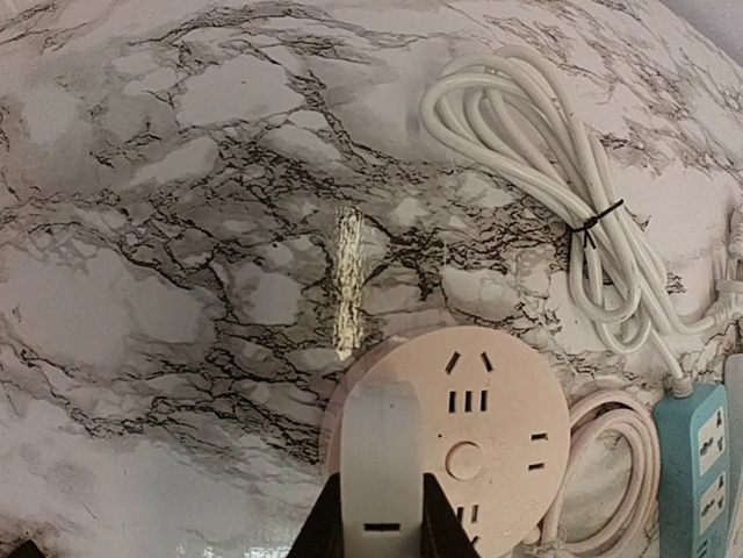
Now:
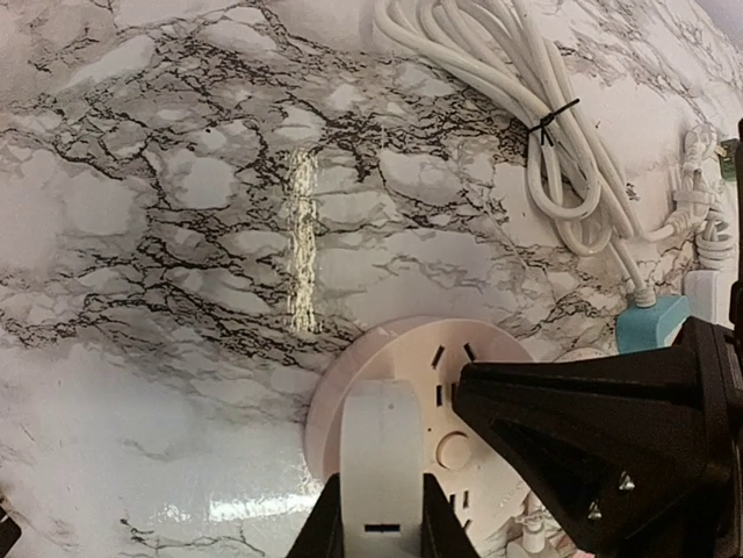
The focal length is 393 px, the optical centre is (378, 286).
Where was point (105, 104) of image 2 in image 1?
[169, 208]
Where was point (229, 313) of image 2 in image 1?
[294, 424]
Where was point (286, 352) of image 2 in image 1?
hidden
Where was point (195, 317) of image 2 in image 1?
[262, 427]
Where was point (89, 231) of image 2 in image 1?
[157, 337]
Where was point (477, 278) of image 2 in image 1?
hidden
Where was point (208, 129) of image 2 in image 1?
[275, 244]
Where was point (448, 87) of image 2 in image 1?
[508, 196]
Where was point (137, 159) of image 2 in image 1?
[204, 270]
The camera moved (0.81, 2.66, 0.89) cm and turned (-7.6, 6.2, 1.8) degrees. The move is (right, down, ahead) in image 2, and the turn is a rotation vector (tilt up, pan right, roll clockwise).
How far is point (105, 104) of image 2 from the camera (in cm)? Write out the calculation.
In image 1: (169, 208)
Lens distortion: too large to triangulate
Depth by eye ≈ 12.1 cm
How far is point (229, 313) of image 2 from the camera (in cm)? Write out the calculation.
In image 1: (294, 424)
Lens distortion: too large to triangulate
Depth by eye ≈ 14.0 cm
